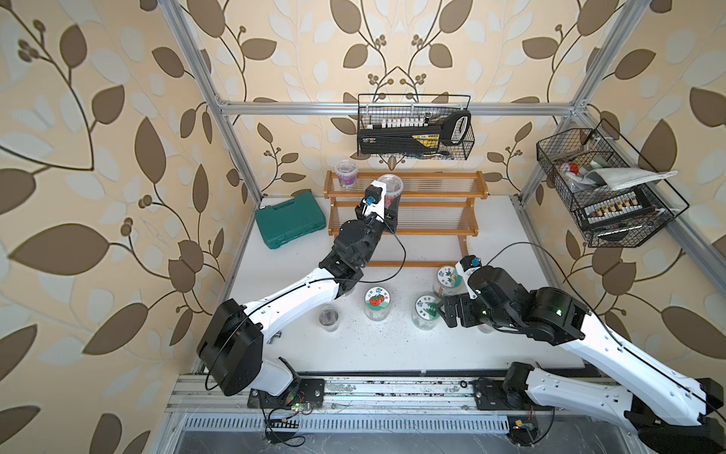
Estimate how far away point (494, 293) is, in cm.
49.4
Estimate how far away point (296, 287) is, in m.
0.52
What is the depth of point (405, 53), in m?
0.82
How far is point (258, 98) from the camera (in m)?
0.93
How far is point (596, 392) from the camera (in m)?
0.53
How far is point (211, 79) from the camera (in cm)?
88.0
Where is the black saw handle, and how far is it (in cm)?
(452, 118), 84.0 cm
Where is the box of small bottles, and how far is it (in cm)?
(632, 205), 66.3 cm
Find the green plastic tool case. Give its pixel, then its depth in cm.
(283, 223), 110.4 cm
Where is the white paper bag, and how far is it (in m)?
(617, 178), 0.649 m
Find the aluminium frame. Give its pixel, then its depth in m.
(221, 111), 0.937 m
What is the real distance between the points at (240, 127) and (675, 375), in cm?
125.0
